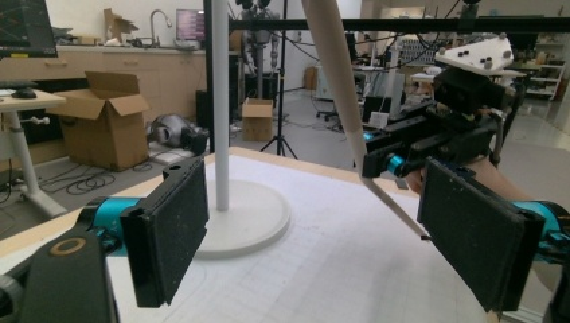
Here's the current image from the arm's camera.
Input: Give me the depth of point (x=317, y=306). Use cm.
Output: 29.7 centimeters
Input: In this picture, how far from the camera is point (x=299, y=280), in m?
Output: 0.328 meters
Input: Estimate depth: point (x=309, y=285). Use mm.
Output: 322 millimeters
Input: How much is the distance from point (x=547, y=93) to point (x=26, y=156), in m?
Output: 6.949 meters
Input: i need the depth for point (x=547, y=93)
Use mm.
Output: 5010 millimeters
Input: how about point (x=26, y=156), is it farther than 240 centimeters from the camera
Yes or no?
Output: no
